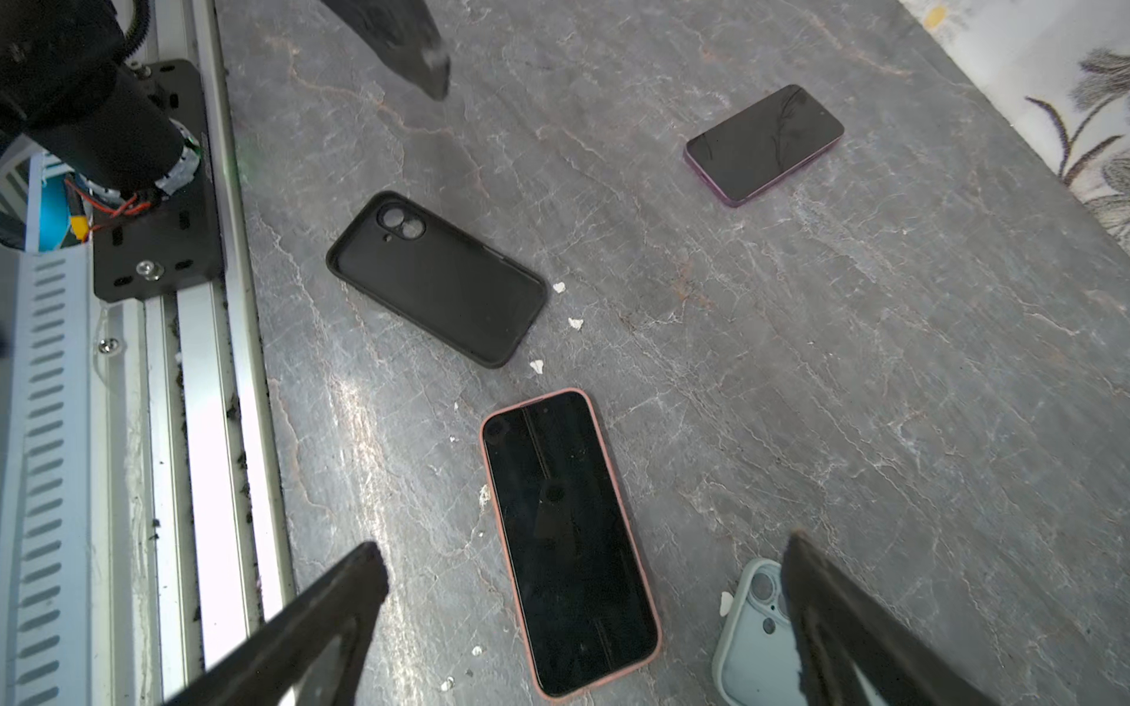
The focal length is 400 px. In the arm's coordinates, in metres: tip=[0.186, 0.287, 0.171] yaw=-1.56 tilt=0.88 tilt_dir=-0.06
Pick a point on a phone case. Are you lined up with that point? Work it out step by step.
Phone case: at (433, 275)
Going straight down, the gripper lands at: (554, 540)
Offset right in the image ≈ -0.091 m
Offset up in the image ≈ 0.165 m
Image right, in the arm's axes = (cos(yaw), sin(yaw)) = (cos(-1.56), sin(-1.56)) = (0.011, -1.000)
Image up, in the arm's axes = (-sin(yaw), cos(yaw)) = (1.000, 0.011)
Move = offset right × image right + offset up × image up = -0.091 × (0.011, -1.000) + 0.165 × (1.000, 0.011) = (0.164, 0.093) m
New position = tip + move = (0.186, 0.287) + (0.164, 0.093) = (0.350, 0.380) m
Distance to move = √(0.164² + 0.093²) = 0.189 m
Lined up (within 0.02 m)? 0.189 ≥ 0.02, so no
